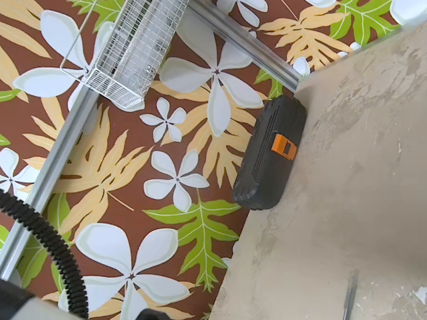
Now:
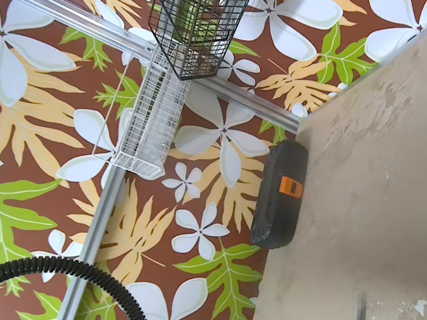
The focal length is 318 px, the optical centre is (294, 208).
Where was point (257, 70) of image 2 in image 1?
[265, 8]
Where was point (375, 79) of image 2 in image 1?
[397, 42]
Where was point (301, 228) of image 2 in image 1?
[290, 193]
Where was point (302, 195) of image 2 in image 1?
[295, 158]
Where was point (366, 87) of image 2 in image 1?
[385, 49]
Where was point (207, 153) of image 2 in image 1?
[195, 94]
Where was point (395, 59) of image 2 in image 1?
[424, 23]
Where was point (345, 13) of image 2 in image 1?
out of view
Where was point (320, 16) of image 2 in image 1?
out of view
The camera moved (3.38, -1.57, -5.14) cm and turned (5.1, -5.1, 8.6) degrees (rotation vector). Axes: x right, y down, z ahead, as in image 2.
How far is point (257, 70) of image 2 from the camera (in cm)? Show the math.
Match in image 1: (265, 8)
Lens distortion: small, but non-square pixels can throw off triangulation
Depth ≈ 79.4 cm
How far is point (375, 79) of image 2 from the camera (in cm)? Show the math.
Match in image 1: (397, 42)
Lens distortion: small, but non-square pixels can throw off triangulation
Depth ≈ 61.2 cm
